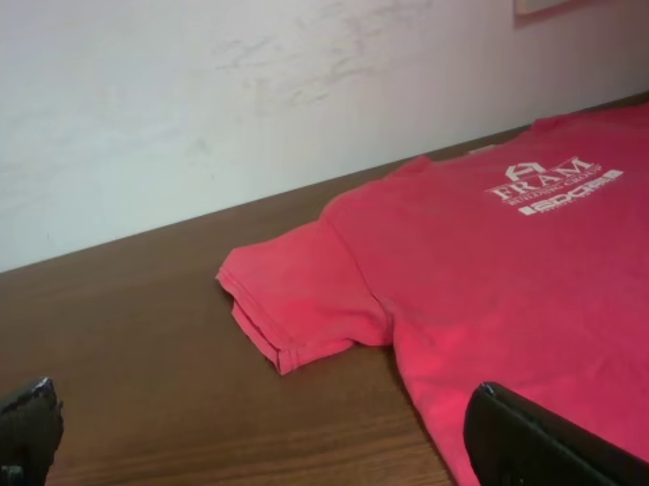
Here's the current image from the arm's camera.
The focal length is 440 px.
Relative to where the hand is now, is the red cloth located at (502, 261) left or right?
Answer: right
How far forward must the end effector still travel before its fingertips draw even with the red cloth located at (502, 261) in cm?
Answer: 25.7
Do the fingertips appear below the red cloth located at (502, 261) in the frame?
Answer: yes
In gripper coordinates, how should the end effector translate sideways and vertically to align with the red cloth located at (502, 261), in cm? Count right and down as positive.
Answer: 20.0, 9.7
